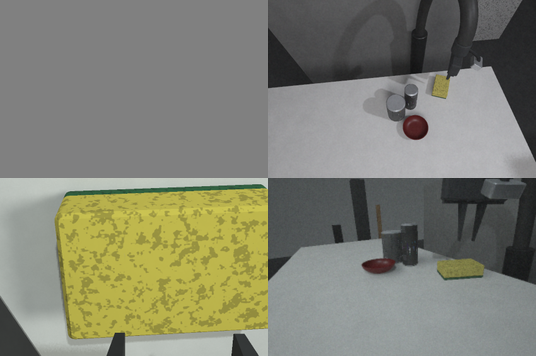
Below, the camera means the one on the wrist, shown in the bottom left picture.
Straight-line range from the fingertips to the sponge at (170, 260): 6.0 cm.
